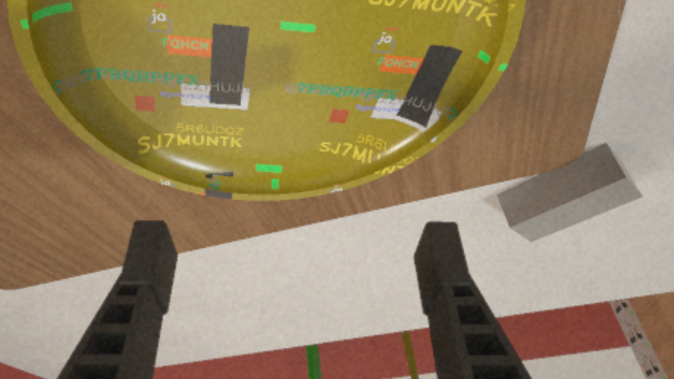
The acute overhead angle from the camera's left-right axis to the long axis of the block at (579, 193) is 42 deg.
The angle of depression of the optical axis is 33 deg.
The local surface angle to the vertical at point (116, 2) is 90 deg.
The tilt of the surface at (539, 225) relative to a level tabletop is 0 deg.
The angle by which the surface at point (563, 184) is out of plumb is 0 deg.
